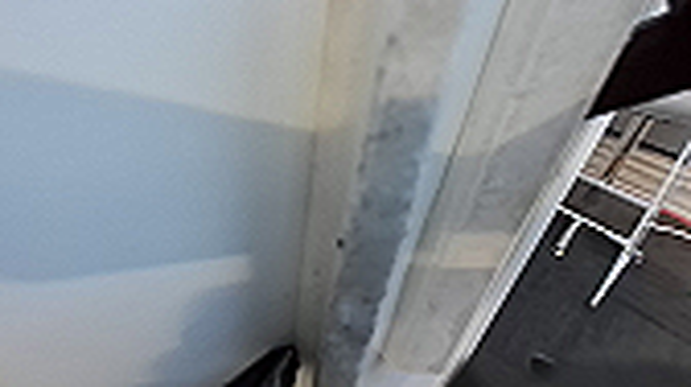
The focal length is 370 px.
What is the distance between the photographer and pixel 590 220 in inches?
76.32

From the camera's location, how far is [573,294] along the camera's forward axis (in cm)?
153.2

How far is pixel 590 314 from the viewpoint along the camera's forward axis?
4.747 feet

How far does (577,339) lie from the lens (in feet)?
4.406

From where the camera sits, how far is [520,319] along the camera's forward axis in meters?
1.394

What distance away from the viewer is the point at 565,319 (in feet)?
4.653

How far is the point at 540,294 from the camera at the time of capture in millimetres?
1512

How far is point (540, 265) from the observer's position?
5.442ft

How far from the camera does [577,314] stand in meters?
1.440

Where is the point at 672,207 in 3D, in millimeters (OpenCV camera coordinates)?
(1996, 28, 2205)

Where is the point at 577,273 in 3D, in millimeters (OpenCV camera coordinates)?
(1058, 314, 1638)
